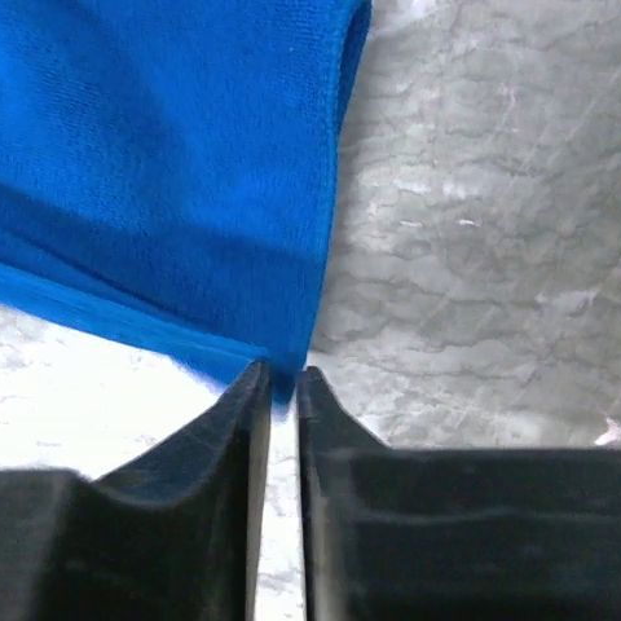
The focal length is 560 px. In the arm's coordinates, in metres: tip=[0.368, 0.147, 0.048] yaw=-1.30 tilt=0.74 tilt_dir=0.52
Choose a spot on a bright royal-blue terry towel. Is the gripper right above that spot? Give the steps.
Bright royal-blue terry towel: pixel (61, 154)
Spot straight below the gripper: (314, 347)
Offset right in the picture ≈ -0.082 m
Offset up in the picture ≈ 0.062 m
Picture right, in the arm's axes = (cos(yaw), sin(yaw)) = (cos(-1.30), sin(-1.30)) = (0.267, -0.964)
Picture up, in the arm's axes = (-sin(yaw), cos(yaw)) = (0.964, 0.267)
Move = offset right * picture right + offset up * picture up = -0.082 * (0.267, -0.964) + 0.062 * (0.964, 0.267) = (0.038, 0.096) m
New position = tip + move = (0.368, 0.147) + (0.038, 0.096) = (0.406, 0.243) m
Distance to move = sqrt(0.038^2 + 0.096^2) = 0.103 m
Lined up (within 0.02 m)? 0.103 >= 0.02, so no
